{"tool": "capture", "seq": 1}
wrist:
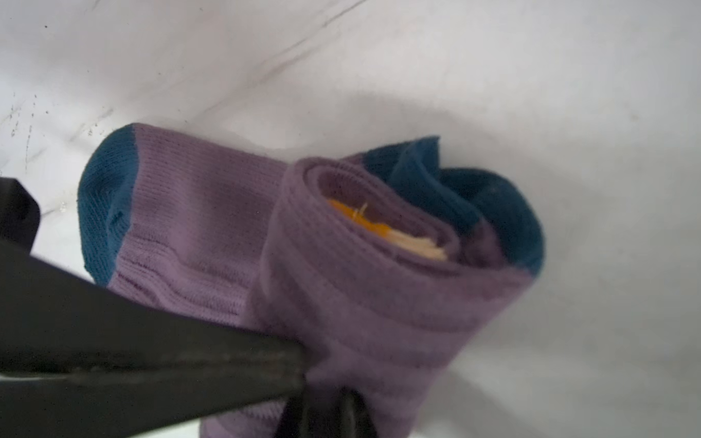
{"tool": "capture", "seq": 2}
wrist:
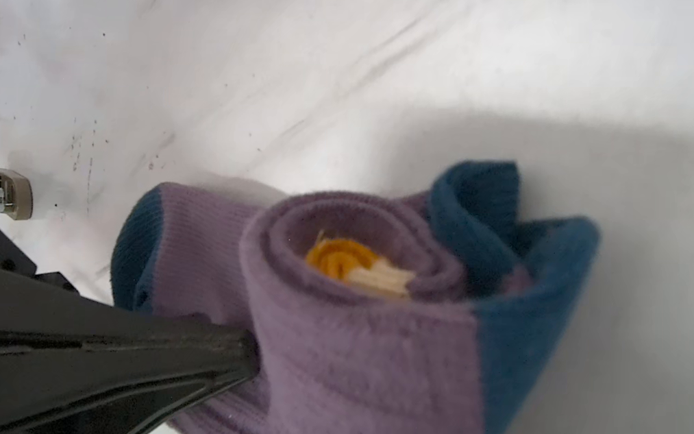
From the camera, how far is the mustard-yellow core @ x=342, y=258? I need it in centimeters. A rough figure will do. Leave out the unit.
8
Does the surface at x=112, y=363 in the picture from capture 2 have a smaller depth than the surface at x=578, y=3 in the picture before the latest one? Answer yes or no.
no
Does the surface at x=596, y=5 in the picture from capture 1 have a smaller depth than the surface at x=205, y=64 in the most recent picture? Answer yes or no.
yes
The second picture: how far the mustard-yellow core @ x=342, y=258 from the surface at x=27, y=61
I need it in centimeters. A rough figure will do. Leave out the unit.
33
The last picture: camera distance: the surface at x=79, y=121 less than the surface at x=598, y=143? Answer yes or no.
no
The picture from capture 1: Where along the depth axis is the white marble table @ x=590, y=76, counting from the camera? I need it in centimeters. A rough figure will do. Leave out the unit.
8
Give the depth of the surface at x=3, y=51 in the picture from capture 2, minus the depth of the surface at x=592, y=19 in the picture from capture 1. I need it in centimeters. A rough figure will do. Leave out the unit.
28
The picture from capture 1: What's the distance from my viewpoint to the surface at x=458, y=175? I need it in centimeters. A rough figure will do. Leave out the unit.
9
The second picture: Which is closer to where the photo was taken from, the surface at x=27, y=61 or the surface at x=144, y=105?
surface at x=144, y=105
